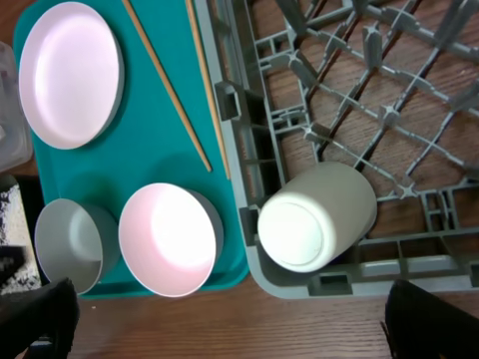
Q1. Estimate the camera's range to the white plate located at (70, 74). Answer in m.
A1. Around 0.434 meters.

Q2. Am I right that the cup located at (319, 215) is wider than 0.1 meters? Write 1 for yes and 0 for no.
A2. 0

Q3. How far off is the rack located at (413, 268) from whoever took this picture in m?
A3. Around 0.215 meters.

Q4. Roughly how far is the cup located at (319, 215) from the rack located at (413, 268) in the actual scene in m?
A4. Around 0.078 meters.

